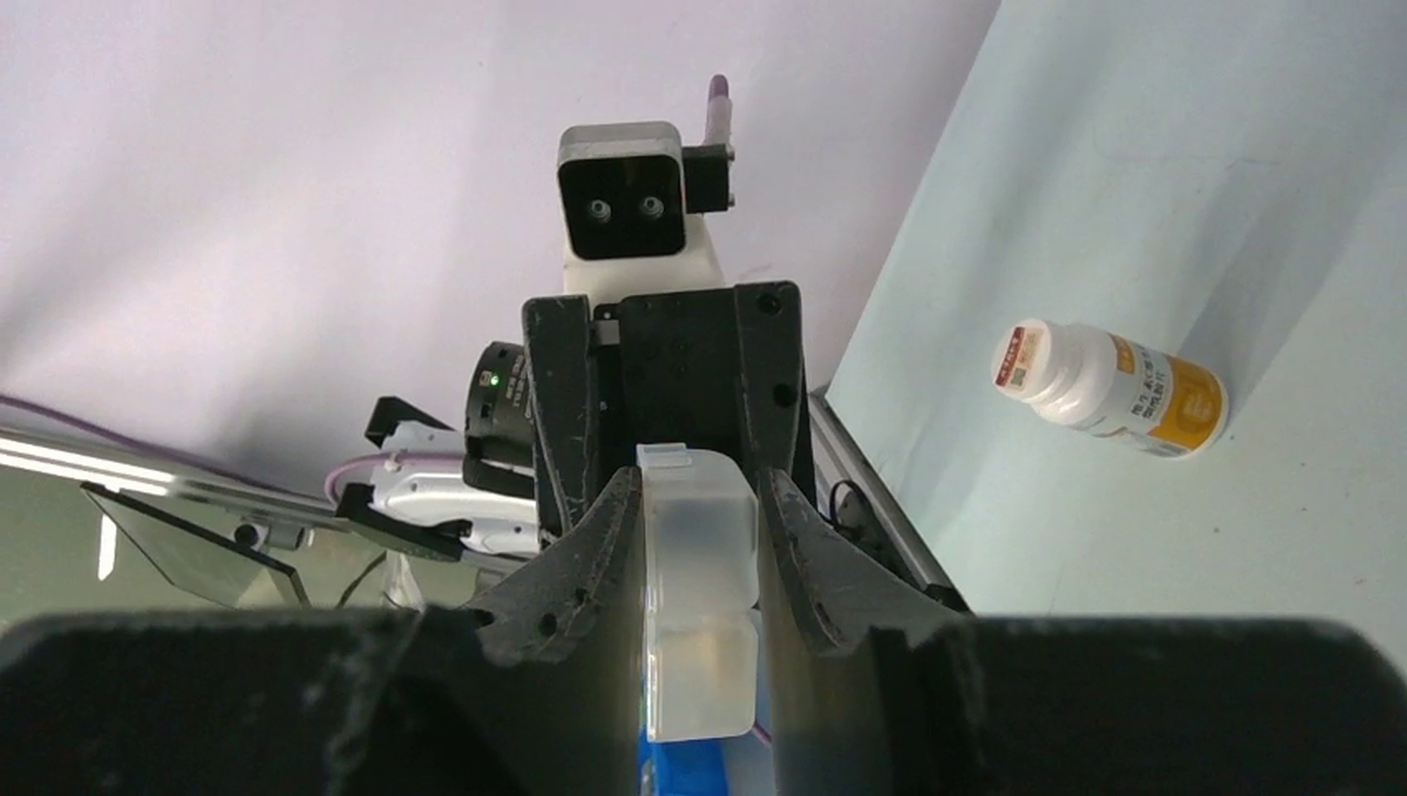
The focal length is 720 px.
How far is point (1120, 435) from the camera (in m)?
0.346
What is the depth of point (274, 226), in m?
0.719
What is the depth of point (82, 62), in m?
0.641
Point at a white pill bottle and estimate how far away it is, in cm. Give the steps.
Position in the image: (1097, 382)
Endpoints: (998, 349), (1223, 424)
Apparent span = √((1223 − 998)² + (424 − 349)²) = 237 px
Real span ≈ 11.4 cm
Distance from the camera = focal length × real span ÷ apparent span = 720 × 11.4 ÷ 237 = 34.6 cm
